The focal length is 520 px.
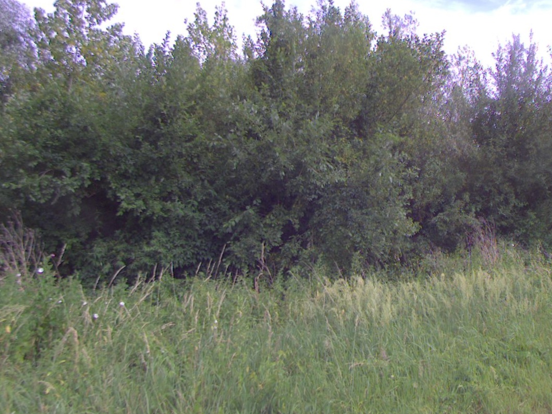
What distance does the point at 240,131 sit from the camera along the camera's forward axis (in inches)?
418

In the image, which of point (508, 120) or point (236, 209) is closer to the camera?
point (236, 209)

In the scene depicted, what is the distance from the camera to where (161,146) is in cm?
1099

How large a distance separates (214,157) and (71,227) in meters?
3.27

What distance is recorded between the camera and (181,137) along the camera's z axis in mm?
10600

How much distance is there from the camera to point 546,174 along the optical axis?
1552 centimetres

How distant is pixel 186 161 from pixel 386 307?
22.6ft

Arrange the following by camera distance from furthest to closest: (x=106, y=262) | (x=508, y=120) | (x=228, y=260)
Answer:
(x=508, y=120) > (x=106, y=262) > (x=228, y=260)

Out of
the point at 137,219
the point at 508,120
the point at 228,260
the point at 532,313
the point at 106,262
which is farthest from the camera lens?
the point at 508,120

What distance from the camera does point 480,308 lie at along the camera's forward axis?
649cm

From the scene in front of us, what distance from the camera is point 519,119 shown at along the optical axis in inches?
634

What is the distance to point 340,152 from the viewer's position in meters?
11.4

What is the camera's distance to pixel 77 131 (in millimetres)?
10458

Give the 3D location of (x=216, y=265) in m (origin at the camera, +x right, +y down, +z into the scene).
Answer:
(-1.26, 1.21, 11.26)

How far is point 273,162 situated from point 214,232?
2011 millimetres

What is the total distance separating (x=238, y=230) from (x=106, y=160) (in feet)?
10.3

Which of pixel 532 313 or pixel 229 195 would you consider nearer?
pixel 532 313

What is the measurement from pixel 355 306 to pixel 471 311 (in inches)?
66.6

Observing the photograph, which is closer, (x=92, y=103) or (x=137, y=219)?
(x=92, y=103)

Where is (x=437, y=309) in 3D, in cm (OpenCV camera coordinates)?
(221, 136, 688)

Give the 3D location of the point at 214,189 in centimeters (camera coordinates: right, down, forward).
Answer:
(-126, -34, 1114)

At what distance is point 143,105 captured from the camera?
34.6ft

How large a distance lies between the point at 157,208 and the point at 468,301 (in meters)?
6.27
